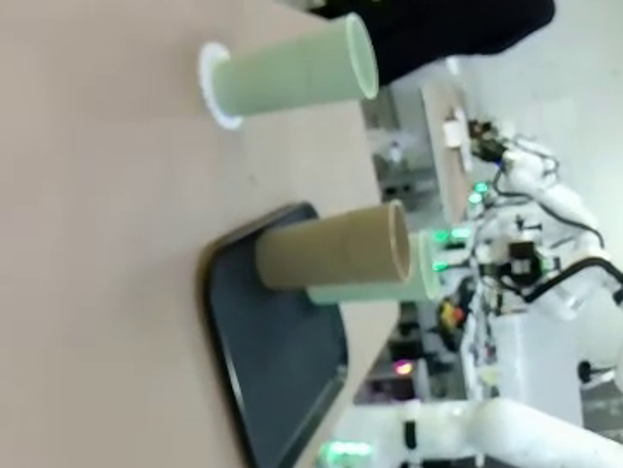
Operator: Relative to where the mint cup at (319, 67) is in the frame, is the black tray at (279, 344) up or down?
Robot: down
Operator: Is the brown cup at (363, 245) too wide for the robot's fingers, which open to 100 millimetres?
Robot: No
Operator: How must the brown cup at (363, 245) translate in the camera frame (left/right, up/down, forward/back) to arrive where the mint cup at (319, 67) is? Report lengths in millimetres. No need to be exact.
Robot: left: 45, up: 173, back: 41
